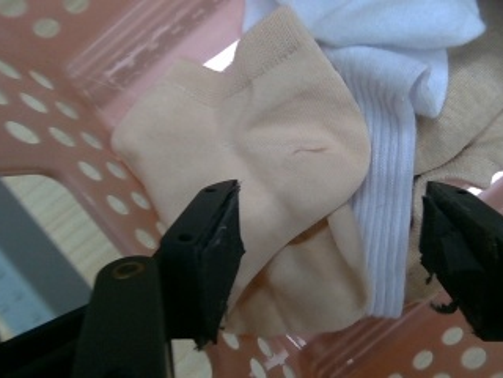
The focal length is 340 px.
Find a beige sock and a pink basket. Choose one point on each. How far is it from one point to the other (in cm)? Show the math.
Beige sock: pixel (258, 123), depth ~ 12.7 cm
Pink basket: pixel (71, 55), depth ~ 14.7 cm
Offset across the image ~ 9.0 cm
Depth offset = 14.7 - 12.7 = 2.0 cm
Distance = sqrt(offset across the image**2 + depth offset**2) = sqrt(9.0**2 + 2.0**2) = 9.2 cm
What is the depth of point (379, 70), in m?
0.111
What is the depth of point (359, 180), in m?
0.127
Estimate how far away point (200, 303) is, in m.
0.068
